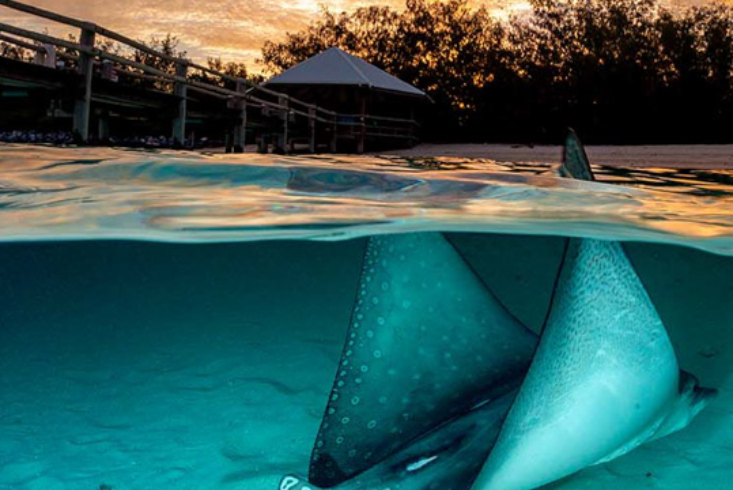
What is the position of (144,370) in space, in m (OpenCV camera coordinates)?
(-2.82, 1.59, 11.20)

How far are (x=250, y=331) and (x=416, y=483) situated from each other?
1482 centimetres

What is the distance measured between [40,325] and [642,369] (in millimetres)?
18313

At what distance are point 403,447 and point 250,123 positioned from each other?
18993 mm

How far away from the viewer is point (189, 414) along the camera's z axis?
7725 mm

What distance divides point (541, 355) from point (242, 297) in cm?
1493

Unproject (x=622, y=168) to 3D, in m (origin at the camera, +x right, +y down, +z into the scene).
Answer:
(5.04, -1.50, 15.28)

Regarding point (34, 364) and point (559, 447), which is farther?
point (34, 364)

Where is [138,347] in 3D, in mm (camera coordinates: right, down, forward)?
(-3990, 1763, 15318)

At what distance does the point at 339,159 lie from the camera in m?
10.4

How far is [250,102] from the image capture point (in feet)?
66.2

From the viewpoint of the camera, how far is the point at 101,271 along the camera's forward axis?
42.7 feet

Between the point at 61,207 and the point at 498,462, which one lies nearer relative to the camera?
the point at 498,462

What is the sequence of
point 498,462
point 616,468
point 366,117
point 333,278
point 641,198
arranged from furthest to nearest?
point 366,117
point 333,278
point 641,198
point 616,468
point 498,462

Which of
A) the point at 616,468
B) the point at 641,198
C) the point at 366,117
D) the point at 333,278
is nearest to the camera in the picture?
the point at 616,468

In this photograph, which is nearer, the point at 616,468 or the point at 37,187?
the point at 616,468

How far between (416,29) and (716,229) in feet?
116

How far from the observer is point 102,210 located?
7.41 meters

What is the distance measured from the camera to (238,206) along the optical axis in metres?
7.21

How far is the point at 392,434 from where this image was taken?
14.3ft

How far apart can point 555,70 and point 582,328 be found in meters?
32.6

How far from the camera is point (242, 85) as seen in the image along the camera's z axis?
20.4m

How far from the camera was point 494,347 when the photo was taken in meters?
4.64
